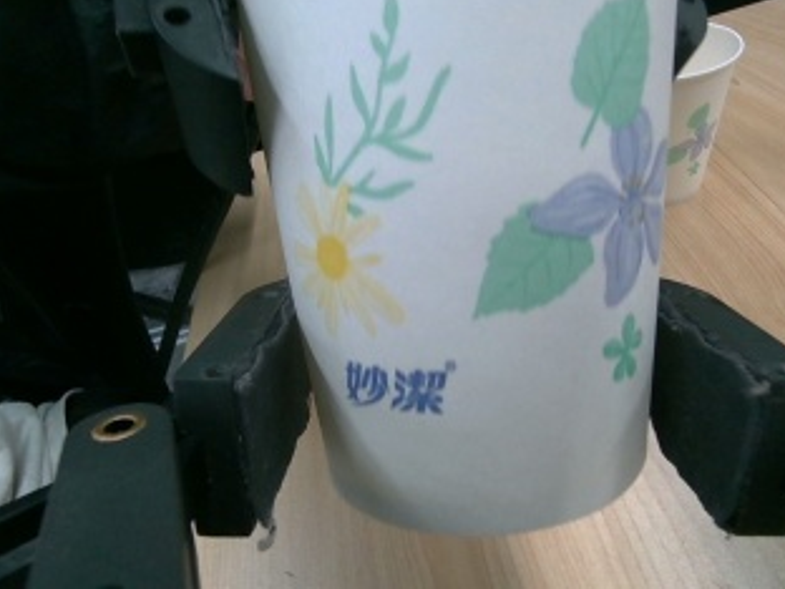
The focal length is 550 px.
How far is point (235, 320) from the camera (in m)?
0.08
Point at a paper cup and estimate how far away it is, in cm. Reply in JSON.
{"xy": [461, 104], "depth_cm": 5.8}
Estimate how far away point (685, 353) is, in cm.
7.5
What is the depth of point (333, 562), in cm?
20.6
